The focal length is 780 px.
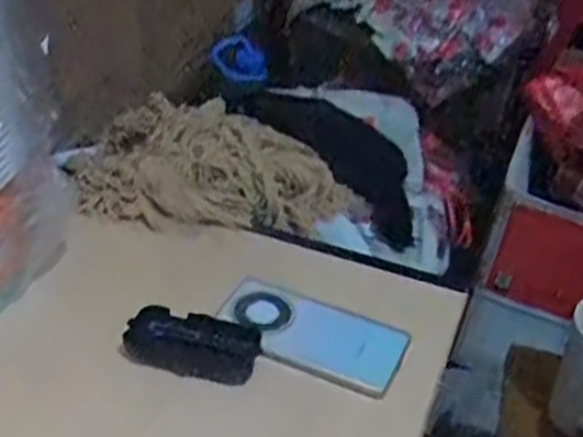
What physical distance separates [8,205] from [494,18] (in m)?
0.91

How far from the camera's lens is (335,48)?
1438mm

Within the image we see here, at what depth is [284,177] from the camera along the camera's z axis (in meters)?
0.83

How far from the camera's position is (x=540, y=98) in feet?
4.55

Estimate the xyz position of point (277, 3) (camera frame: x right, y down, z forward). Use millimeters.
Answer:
(-29, -432, 1567)

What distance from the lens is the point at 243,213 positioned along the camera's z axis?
31.36 inches

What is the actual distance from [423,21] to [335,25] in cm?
18.2

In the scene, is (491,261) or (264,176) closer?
(264,176)

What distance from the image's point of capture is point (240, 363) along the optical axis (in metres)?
0.64

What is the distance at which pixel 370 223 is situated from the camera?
103.2cm

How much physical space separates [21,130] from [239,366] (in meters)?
0.25

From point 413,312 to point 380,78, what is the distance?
2.261 feet

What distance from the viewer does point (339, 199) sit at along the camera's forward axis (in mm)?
879

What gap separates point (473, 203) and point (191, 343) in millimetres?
652

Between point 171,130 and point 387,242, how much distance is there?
0.35 meters

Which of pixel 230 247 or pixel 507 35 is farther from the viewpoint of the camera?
pixel 507 35

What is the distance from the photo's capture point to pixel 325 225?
33.49 inches

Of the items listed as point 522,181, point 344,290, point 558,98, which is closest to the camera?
point 344,290

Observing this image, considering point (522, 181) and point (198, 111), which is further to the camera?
point (522, 181)

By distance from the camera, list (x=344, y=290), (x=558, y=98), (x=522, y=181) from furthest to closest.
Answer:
(x=558, y=98), (x=522, y=181), (x=344, y=290)

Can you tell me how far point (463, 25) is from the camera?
1305 millimetres

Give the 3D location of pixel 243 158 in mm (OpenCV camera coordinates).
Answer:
(-50, -62, 808)

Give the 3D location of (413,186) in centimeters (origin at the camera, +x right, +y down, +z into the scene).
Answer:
(17.0, -4.5, 108.5)
